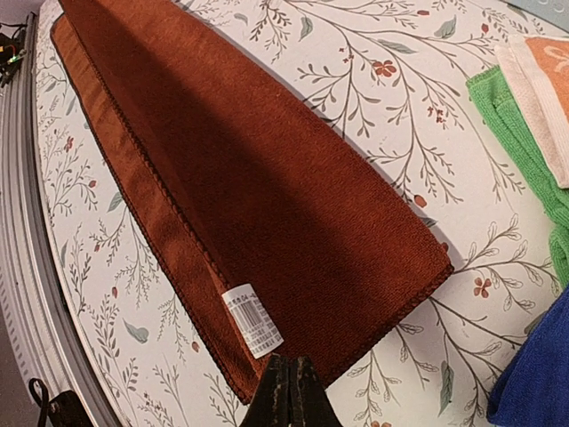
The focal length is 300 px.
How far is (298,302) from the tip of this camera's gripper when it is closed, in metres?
0.070

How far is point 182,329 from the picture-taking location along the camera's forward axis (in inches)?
7.41

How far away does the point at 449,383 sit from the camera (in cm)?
13.7

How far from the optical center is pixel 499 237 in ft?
0.475

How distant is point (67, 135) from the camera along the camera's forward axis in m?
0.272

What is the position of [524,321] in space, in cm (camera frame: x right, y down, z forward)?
(13.9, 6.4, 13.0)

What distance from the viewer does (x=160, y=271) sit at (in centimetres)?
20.1

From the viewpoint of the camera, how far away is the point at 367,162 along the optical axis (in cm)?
17.5

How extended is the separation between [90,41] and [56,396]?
40.1 centimetres

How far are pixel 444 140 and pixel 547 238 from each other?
90 mm

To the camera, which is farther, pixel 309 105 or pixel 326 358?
pixel 309 105

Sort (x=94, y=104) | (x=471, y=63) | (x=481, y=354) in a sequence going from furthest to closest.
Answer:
(x=94, y=104) > (x=471, y=63) > (x=481, y=354)

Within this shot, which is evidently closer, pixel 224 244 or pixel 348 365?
pixel 348 365

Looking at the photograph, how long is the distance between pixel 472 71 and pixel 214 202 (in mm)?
197

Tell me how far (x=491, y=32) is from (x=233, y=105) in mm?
206

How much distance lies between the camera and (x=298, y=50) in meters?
0.205

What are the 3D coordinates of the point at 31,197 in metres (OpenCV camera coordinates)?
(-0.317, -0.018, 0.285)

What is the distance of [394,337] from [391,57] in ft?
0.593

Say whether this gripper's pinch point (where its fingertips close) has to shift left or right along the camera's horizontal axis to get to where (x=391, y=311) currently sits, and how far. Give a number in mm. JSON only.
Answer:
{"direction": "right", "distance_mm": 55}

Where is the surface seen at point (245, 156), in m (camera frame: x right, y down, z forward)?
(-0.026, -0.036, 0.193)

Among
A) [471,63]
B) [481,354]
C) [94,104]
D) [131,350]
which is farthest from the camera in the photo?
[94,104]

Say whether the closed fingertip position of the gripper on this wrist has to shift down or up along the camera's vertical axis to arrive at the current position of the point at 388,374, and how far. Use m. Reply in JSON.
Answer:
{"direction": "down", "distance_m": 0.040}

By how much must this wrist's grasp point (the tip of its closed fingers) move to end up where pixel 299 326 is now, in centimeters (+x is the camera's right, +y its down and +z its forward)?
(0.6, 1.0, 6.5)

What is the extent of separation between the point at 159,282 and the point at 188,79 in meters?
0.159

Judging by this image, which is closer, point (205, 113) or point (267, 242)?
point (267, 242)

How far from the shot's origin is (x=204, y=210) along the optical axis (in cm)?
19.2

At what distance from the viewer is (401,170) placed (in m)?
0.169
